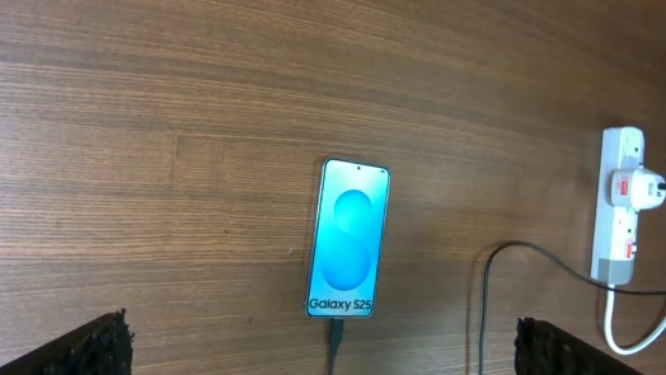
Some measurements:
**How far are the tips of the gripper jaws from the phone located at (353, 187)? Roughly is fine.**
About 0.30 metres.

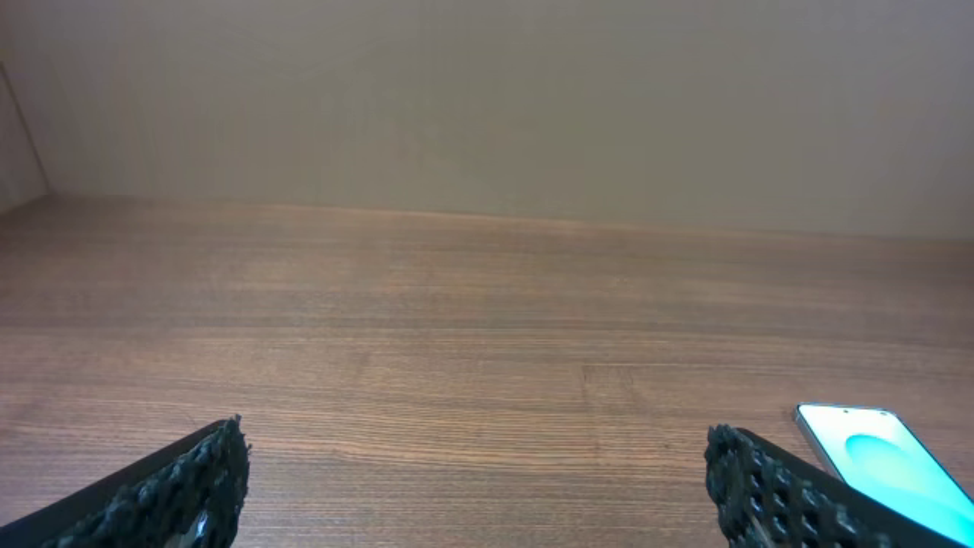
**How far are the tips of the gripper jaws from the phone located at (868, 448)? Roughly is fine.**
About 0.34 metres.

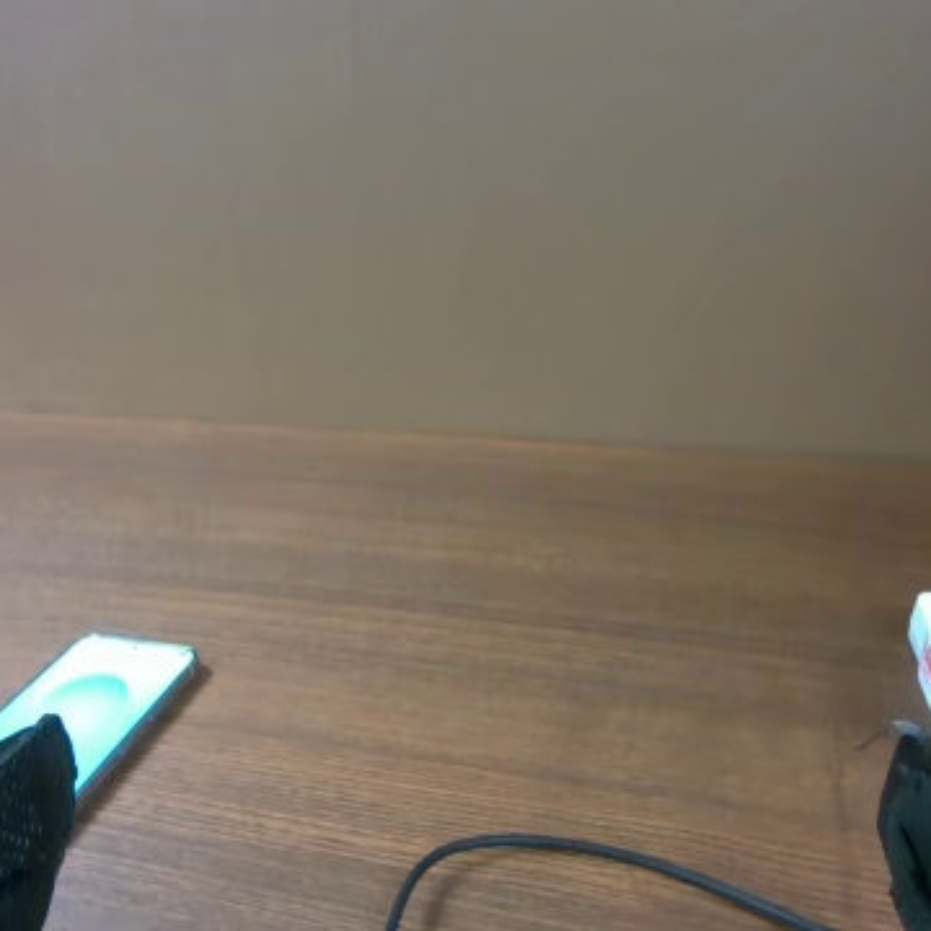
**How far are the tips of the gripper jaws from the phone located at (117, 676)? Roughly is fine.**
About 0.35 metres.

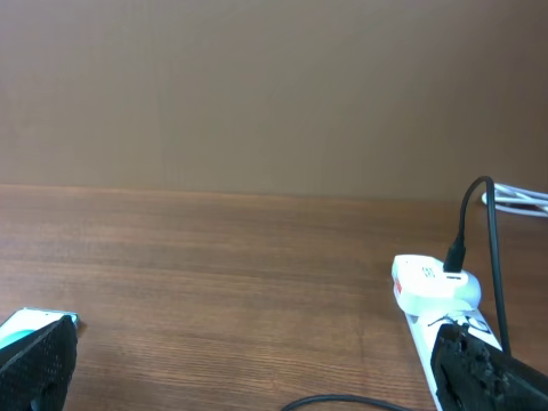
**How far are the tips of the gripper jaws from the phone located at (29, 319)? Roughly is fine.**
About 0.35 metres.

